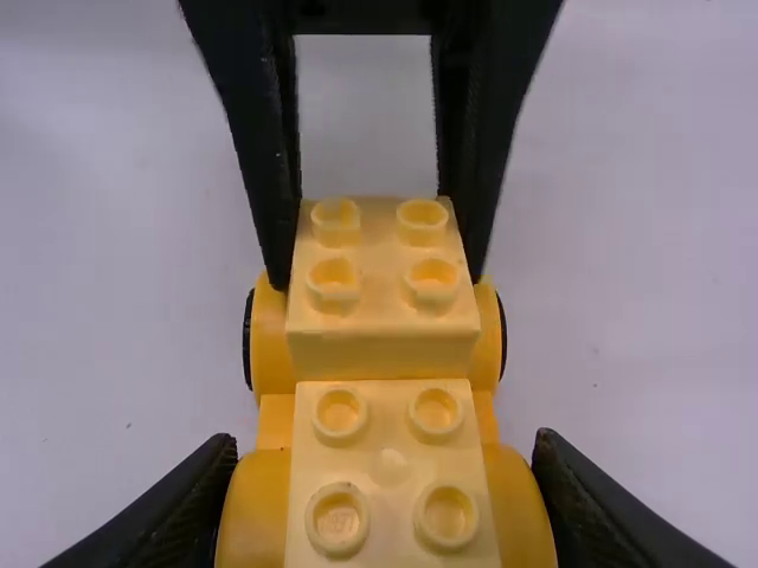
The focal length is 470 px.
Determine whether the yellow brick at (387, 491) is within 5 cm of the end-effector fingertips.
yes
